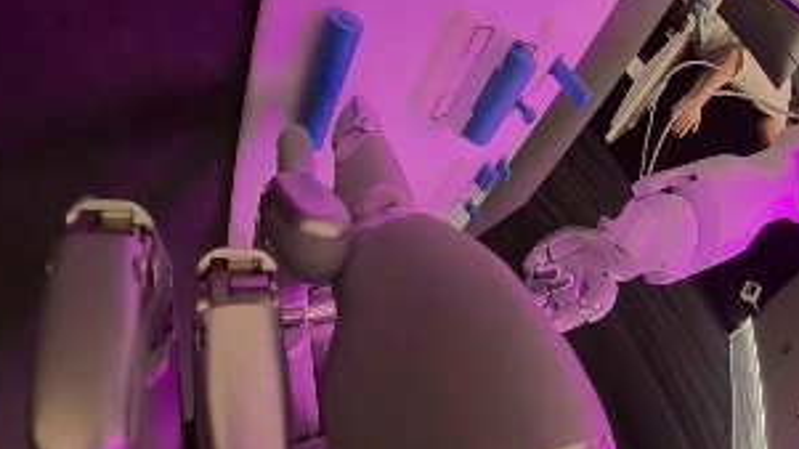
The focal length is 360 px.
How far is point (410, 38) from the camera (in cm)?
16.4
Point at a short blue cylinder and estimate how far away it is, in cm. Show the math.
Location: (516, 70)
Edges: (471, 138), (528, 49)
Size in pixels = √((528 − 471)² + (138 − 49)²) = 106 px
True size ≈ 6.1 cm
Depth = focal length × true size / size in pixels = 360 × 6.1 / 106 = 20.7 cm
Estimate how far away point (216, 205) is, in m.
0.161
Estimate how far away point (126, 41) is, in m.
0.087
